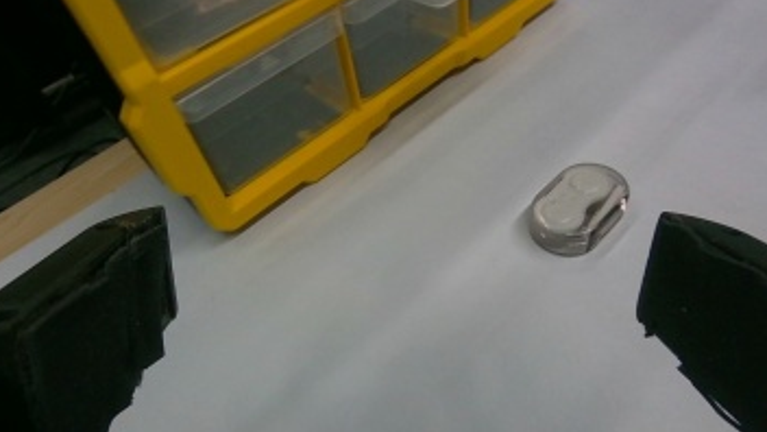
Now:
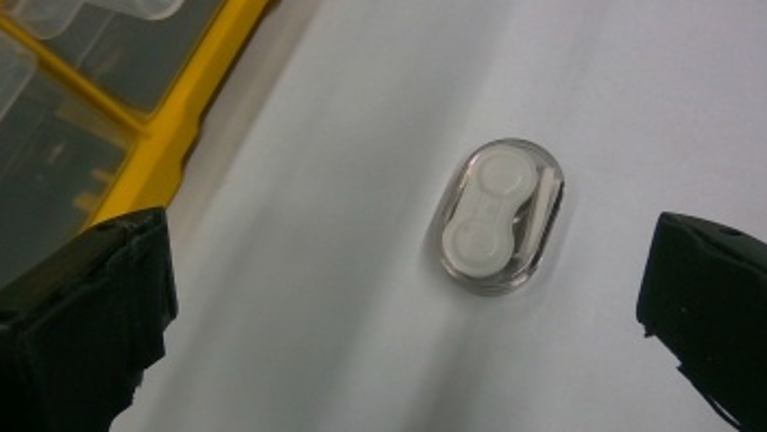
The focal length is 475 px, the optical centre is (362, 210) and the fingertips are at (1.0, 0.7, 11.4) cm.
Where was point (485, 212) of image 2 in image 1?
[569, 199]
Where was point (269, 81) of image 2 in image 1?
[442, 109]
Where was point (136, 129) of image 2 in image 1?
[355, 102]
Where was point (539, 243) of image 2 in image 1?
[597, 224]
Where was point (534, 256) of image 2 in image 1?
[592, 232]
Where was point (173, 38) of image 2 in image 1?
[408, 52]
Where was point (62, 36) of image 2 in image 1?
[359, 25]
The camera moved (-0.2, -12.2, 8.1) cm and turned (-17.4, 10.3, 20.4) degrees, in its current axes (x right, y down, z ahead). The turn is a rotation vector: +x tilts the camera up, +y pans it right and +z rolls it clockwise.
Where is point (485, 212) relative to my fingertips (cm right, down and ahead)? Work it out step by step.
In image 1: (569, 199)
Lens distortion: small
Without the rotation = (569, 199) rotated by (17.4, -10.3, -20.4) degrees = (444, -3)
Disparity in y = -3 − 212 = -215 px
Pixels from centre = -3 − 210 = -213 px
Depth = (focal length × move down − pixels from centre × move ahead) / disparity = (475 × (-12.2) − (-213) × 8.1) / (-215) = (-5795 − (-1725.3)) / (-215) = -4069.7 / (-215) = 18.9 cm
Right of the camera = (x − centre x) × depth / focal length = (485 − 362) × 18.9 / 475 = 4.9 cm
Down from the camera = (y − centre y) × depth / focal length = (212 − 210) × 18.9 / 475 = 0.1 cm
Offset = (right, down, depth) − fingertips = (4.9, 0.1, 18.9) − (1.0, 0.7, 11.4) = (3.9, -0.6, 7.5) cm
If I closed now, would that point be between the fingertips? no
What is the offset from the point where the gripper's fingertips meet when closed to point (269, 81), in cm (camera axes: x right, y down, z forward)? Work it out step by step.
In image 1: (442, 109)
Lens distortion: small
Without the rotation = (442, 109) rotated by (17.4, -10.3, -20.4) degrees = (289, -63)
Disparity in y = -63 − 81 = -144 px
Pixels from centre = -63 − 210 = -273 px
Depth = (focal length × move down − pixels from centre × move ahead) / disparity = (475 × (-12.2) − (-273) × 8.1) / (-144) = (-5795 − (-2211.3)) / (-144) = -3583.7 / (-144) = 24.9 cm
Right of the camera = (x − centre x) × depth / focal length = (269 − 362) × 24.9 / 475 = -4.9 cm
Down from the camera = (y − centre y) × depth / focal length = (81 − 210) × 24.9 / 475 = -6.8 cm
Offset = (right, down, depth) − fingertips = (-4.9, -6.8, 24.9) − (1.0, 0.7, 11.4) = (-5.9, -7.5, 13.5) cm
If I closed now, would that point be between the fingertips? no
